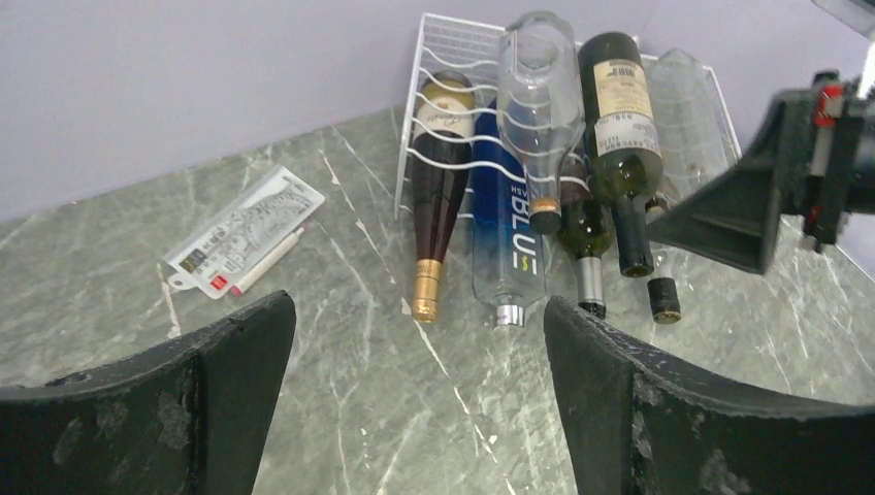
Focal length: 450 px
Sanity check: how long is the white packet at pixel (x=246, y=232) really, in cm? 18.6
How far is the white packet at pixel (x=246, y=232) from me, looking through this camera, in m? 0.512
